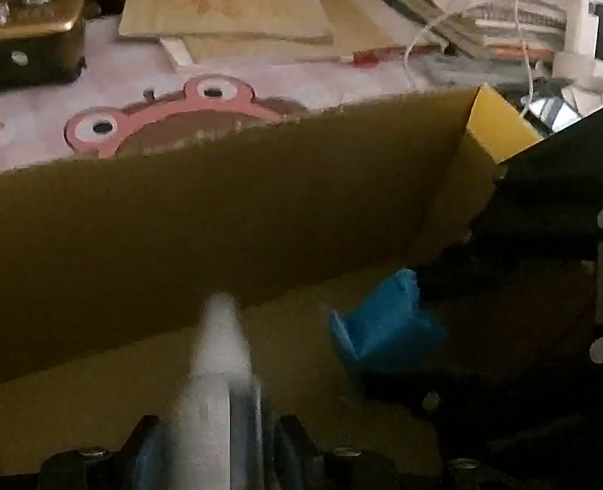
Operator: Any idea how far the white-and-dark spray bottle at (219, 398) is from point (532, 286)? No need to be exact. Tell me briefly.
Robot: 112 mm or so.
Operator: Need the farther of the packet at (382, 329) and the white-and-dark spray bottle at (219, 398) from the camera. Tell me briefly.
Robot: the packet
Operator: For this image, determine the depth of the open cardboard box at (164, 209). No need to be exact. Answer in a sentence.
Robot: The camera is 182 mm from the open cardboard box at (164, 209).
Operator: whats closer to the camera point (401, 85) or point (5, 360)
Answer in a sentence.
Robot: Point (5, 360) sits closer.
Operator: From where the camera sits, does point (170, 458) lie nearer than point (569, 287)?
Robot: Yes.
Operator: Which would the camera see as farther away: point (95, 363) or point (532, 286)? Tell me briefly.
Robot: Point (95, 363), I'd say.
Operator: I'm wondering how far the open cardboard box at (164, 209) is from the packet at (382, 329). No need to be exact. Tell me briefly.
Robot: Best guess: 90 mm.
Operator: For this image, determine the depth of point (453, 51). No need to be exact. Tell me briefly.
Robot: Depth: 499 mm.
